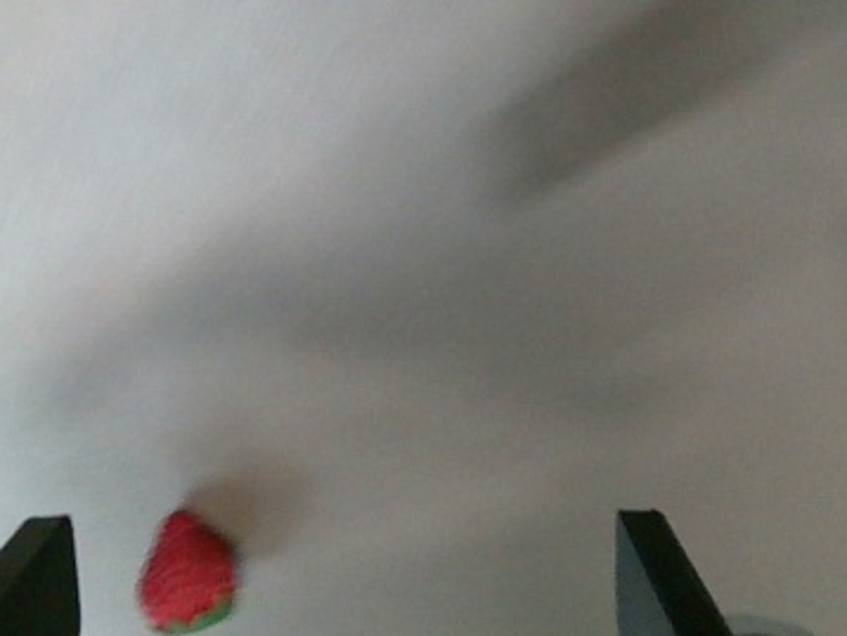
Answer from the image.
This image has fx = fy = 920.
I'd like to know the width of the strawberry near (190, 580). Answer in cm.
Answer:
3.0 centimeters
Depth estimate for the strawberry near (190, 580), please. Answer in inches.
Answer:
11.6 inches
